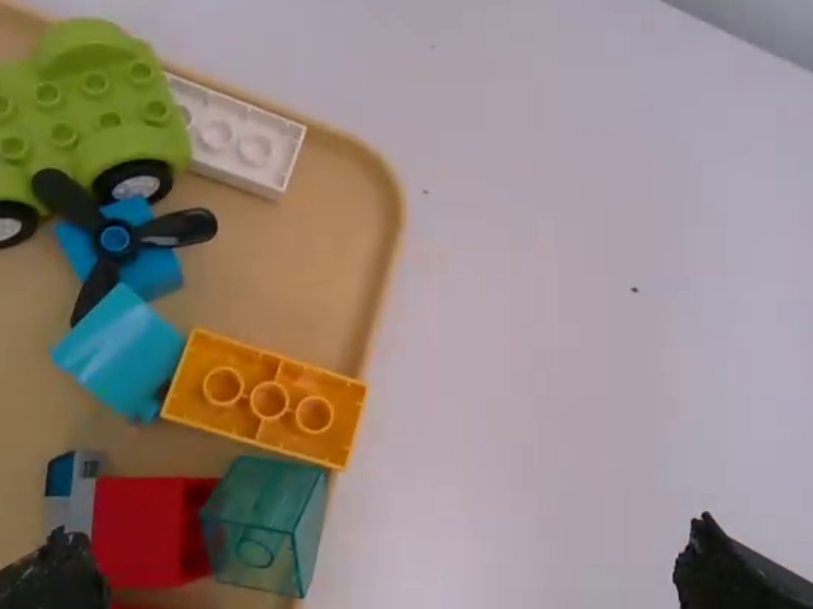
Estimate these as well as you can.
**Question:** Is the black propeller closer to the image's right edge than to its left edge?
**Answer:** no

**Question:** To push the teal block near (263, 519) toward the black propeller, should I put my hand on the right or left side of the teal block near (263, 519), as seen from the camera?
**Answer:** right

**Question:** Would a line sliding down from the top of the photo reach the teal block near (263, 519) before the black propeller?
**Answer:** no

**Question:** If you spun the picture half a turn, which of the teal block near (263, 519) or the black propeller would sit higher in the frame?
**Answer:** the teal block

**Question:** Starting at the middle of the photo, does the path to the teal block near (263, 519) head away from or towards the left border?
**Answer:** towards

